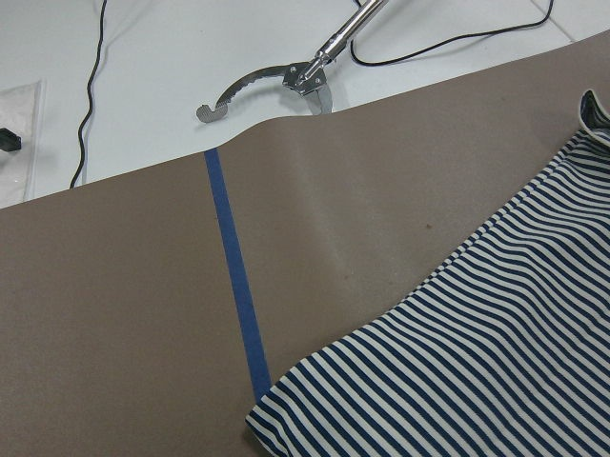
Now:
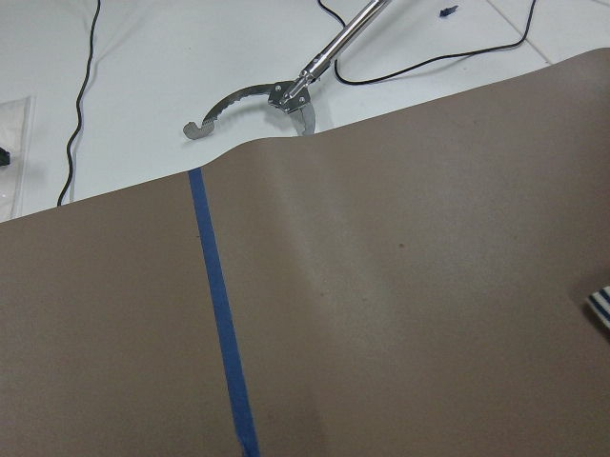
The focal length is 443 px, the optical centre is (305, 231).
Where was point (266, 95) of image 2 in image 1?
[280, 77]
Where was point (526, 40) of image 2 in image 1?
[549, 18]
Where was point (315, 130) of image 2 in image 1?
[332, 111]
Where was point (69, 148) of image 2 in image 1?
[80, 132]
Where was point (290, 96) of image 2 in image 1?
[305, 78]
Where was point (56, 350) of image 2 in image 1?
[71, 334]
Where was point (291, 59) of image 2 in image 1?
[306, 40]
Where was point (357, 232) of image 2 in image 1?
[382, 213]
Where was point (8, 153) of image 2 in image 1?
[19, 138]
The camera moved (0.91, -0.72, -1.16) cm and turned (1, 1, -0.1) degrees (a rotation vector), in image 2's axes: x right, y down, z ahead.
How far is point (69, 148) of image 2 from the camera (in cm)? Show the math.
Match in image 1: (80, 132)
Lens distortion: small
With the camera's turn undone = (80, 132) rotated by (-1, -1, 0.1) degrees = (71, 139)
Disparity in y = 139 - 148 = -9 px, too small to triangulate
Depth: about 52.0 cm
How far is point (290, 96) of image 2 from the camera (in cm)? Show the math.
Match in image 1: (305, 78)
Lens distortion: small
With the camera's turn undone = (305, 78) rotated by (-1, -1, 0.1) degrees = (298, 87)
Disparity in y = 87 - 96 = -9 px, too small to triangulate
Depth: about 49.5 cm
